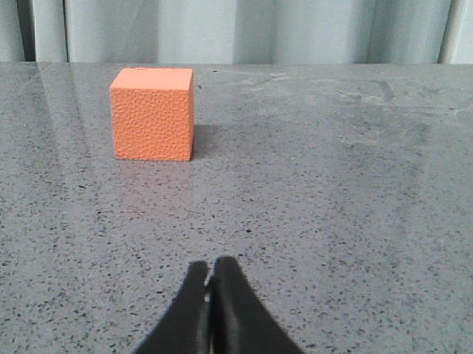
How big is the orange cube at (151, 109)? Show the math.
Actual span ≈ 7.8 cm
Endpoints: (151, 68), (151, 159)
Apparent span = 159 − 68 = 91 px
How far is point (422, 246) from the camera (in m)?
0.270
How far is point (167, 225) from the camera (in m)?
0.285
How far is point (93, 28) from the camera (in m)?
0.625
